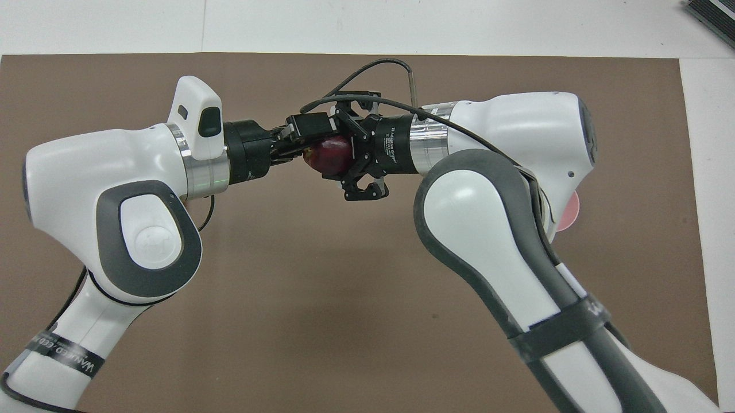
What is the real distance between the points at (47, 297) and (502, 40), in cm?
117.1
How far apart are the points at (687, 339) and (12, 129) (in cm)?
157.0
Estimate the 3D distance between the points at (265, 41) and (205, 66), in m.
0.15
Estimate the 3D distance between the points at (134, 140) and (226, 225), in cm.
49.5
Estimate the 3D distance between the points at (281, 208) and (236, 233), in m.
0.11
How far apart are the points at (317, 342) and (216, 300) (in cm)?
23.7
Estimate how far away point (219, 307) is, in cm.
84.9
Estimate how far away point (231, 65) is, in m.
0.93
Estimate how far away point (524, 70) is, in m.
0.93
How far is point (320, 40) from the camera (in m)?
0.94
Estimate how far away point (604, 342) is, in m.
0.27
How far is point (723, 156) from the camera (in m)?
0.90
